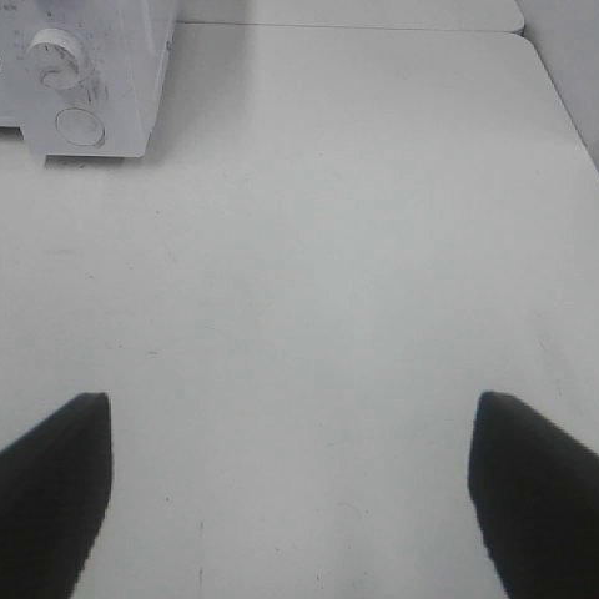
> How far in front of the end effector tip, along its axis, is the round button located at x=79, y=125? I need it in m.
0.396 m
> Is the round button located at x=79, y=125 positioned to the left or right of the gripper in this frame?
left
